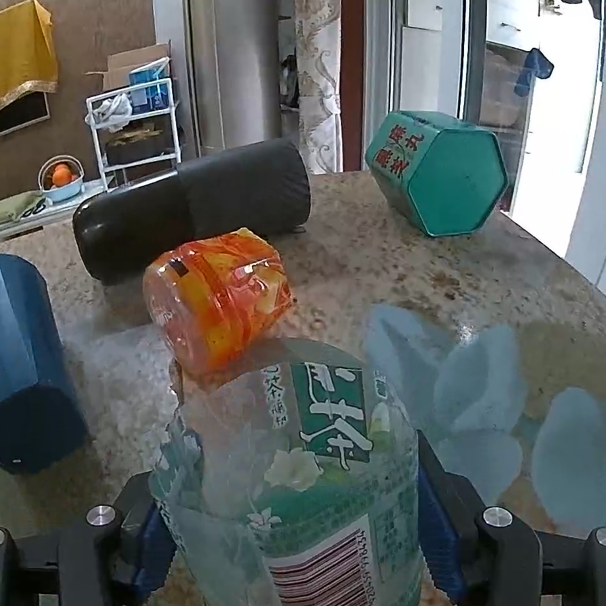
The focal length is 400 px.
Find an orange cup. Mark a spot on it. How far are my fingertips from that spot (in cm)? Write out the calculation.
Where the fingertips would meet: pixel (304, 439), depth ≈ 13.1 cm
Orange cup: pixel (218, 302), depth ≈ 17.8 cm
Ahead = object depth - fingertip depth = 17.8 - 13.1 = 4.7 cm
Right of the fingertips ≈ -3.9 cm
Down from the fingertips ≈ -4.9 cm
Distance = √(ahead² + right² + down²) = √(4.7² + (-3.9)² + (-4.9)²) = 7.8 cm
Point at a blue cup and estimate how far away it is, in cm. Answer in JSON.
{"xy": [12, 364], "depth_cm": 14.4}
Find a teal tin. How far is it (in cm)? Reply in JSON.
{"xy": [437, 172], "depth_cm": 29.5}
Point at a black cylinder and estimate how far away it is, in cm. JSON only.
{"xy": [193, 213], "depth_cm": 26.9}
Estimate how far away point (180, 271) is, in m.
0.176
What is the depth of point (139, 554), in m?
0.068
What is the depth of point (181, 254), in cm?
18.5
